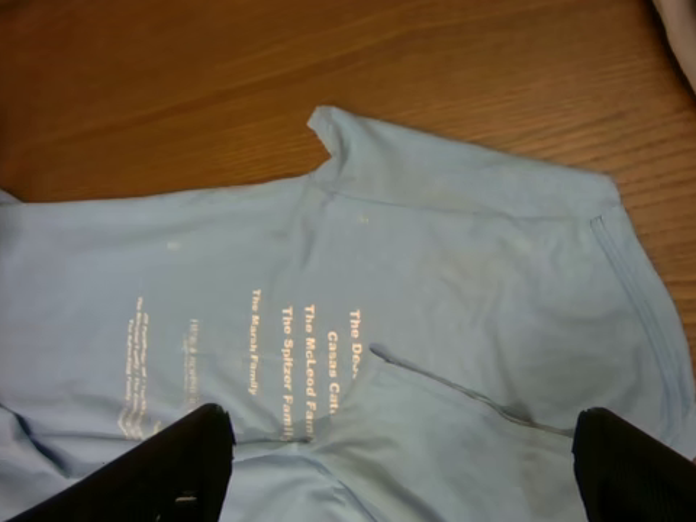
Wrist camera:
Operator: What left-right shift would put the TCP in line with the cloth at (142, 306) in cm?
Robot: I'd say 23.8 cm left.
Operator: fingertips to the cloth at (142, 306), forward component along the tool axis only in cm?
Robot: It's 29.7 cm.
